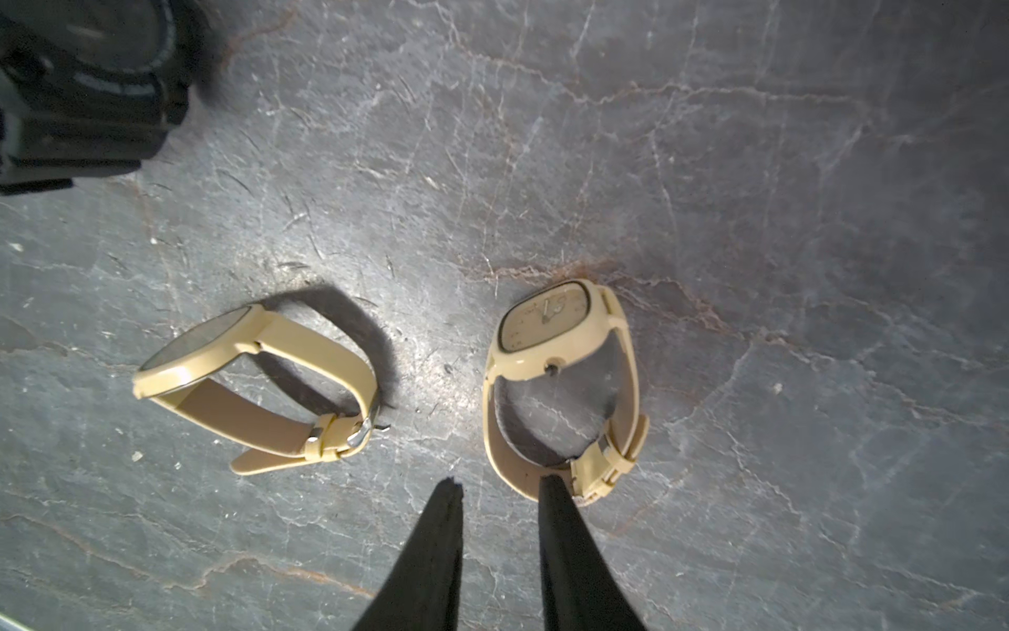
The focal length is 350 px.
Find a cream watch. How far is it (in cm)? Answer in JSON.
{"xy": [250, 329], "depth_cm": 10.8}
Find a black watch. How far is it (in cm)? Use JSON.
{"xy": [96, 60], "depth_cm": 8.5}
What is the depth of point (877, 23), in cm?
9.1
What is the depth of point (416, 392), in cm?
13.5
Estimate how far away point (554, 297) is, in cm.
10.7
